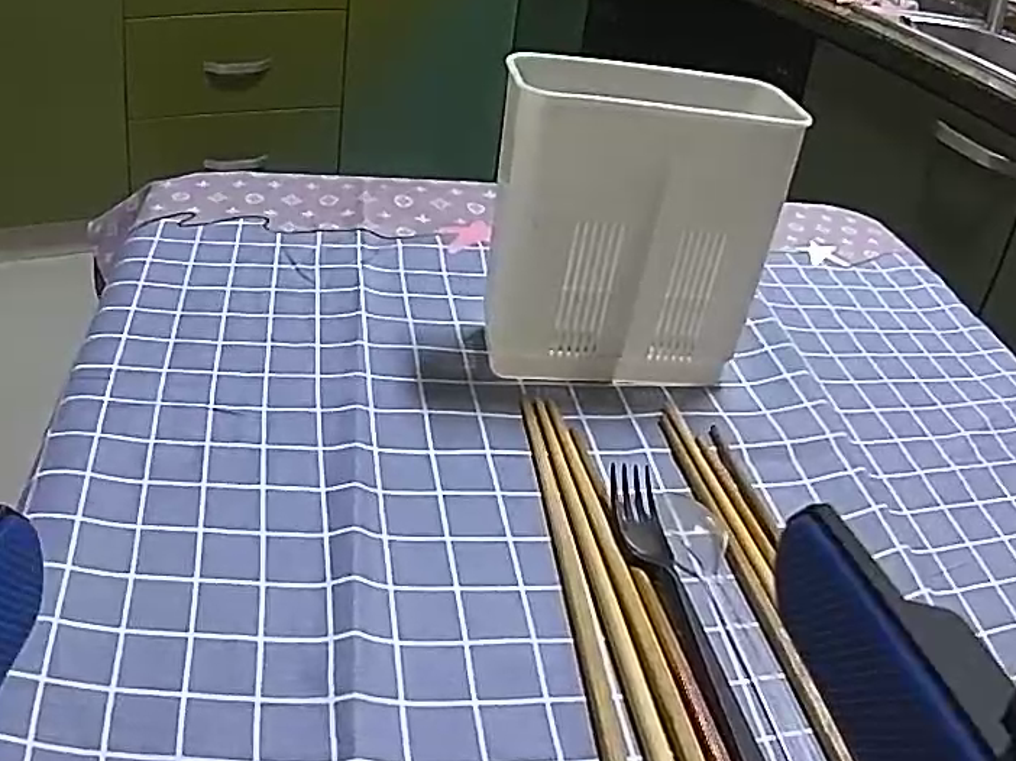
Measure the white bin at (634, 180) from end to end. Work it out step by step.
Physical size ≈ 16.7 cm
Endpoints: (631, 382), (661, 68)
Size in the image = √((661 − 631)² + (382 − 68)²) = 315 px
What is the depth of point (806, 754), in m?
0.272
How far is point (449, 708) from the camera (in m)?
0.292
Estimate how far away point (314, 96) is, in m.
1.928
